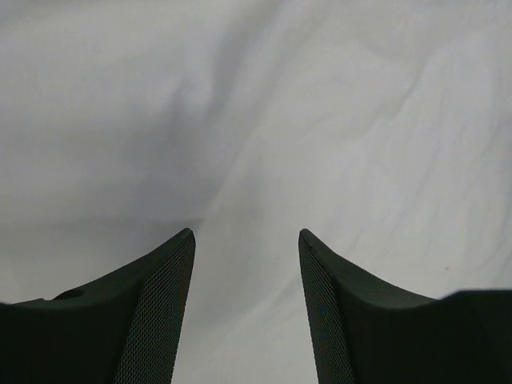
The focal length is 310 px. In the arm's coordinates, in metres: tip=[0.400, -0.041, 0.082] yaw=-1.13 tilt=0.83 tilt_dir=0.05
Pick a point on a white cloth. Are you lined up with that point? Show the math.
White cloth: at (248, 123)
Going straight down, the gripper lands at: (212, 213)
Error right in the picture ≈ 0.025 m
Error up in the picture ≈ 0.059 m
Picture right, in the arm's axes = (cos(yaw), sin(yaw)) = (cos(-1.13), sin(-1.13)) = (0.427, -0.904)
Picture up, in the arm's axes = (-sin(yaw), cos(yaw)) = (0.904, 0.427)
Move = error right * picture right + error up * picture up = 0.025 * (0.427, -0.904) + 0.059 * (0.904, 0.427) = (0.064, 0.003) m
New position = tip + move = (0.400, -0.041) + (0.064, 0.003) = (0.464, -0.038) m
Distance to move = sqrt(0.064^2 + 0.003^2) = 0.064 m
Lined up (within 0.02 m)? 0.064 >= 0.02, so no
